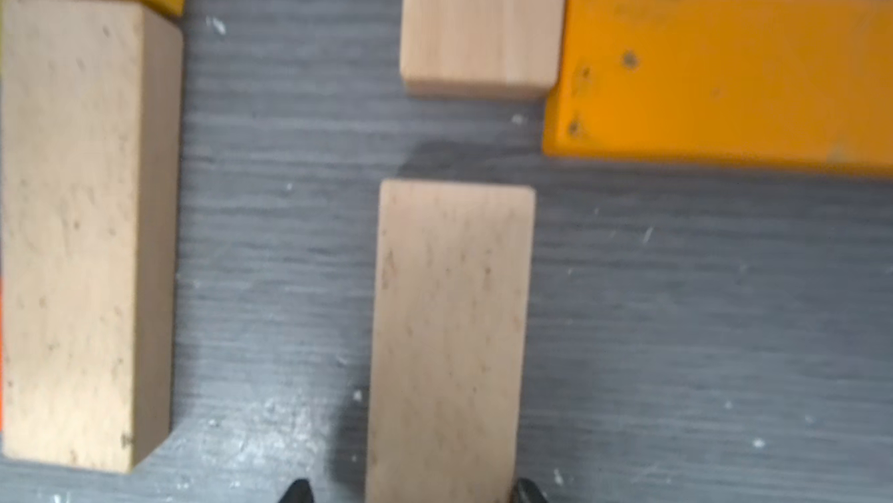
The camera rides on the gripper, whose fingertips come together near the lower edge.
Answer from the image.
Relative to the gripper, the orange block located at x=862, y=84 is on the right.
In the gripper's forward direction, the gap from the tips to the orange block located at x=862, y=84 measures two centimetres.
